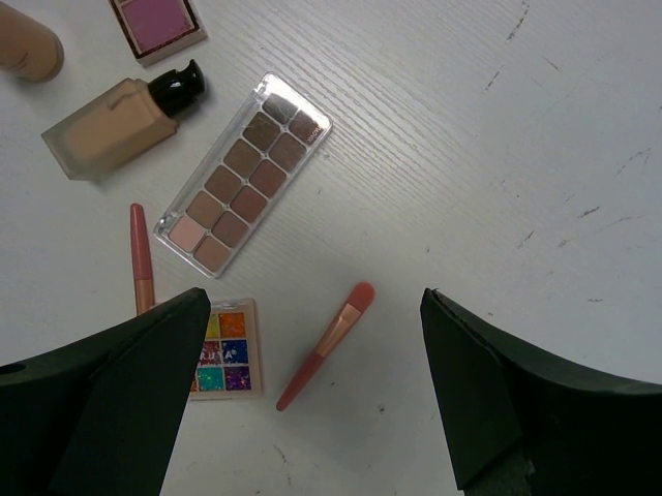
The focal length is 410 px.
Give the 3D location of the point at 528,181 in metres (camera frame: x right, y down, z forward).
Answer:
(0.128, -0.047, 0.262)

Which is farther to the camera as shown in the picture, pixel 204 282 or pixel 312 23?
pixel 204 282

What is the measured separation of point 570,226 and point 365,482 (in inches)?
9.12

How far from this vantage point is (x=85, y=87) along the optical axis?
26.2 cm

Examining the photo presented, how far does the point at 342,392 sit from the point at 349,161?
160 mm

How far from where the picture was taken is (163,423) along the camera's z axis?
112 millimetres

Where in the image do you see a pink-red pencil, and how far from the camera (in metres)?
(321, 346), 0.278 metres

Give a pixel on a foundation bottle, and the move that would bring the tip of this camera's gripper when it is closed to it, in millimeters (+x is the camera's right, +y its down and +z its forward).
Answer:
(114, 124), offset (-121, -93, 87)

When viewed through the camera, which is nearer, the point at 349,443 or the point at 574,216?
the point at 574,216

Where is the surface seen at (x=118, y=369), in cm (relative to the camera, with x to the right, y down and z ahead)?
(-4.7, 2.5, 8.8)

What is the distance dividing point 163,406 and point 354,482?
234 mm

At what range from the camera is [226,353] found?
281 mm

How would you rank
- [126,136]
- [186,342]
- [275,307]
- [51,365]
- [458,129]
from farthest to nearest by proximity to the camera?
1. [275,307]
2. [458,129]
3. [126,136]
4. [186,342]
5. [51,365]

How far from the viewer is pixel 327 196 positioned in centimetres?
26.8

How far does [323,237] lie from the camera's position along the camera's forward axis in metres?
0.272

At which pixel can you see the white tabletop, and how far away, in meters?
(517, 155), 0.260 meters

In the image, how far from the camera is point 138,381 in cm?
9.7

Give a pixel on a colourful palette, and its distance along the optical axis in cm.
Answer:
(220, 350), 28.1 cm

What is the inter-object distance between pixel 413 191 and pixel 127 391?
21.3cm

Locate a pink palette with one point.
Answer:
(155, 23)

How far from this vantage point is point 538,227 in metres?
0.267

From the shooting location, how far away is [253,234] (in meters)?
0.273
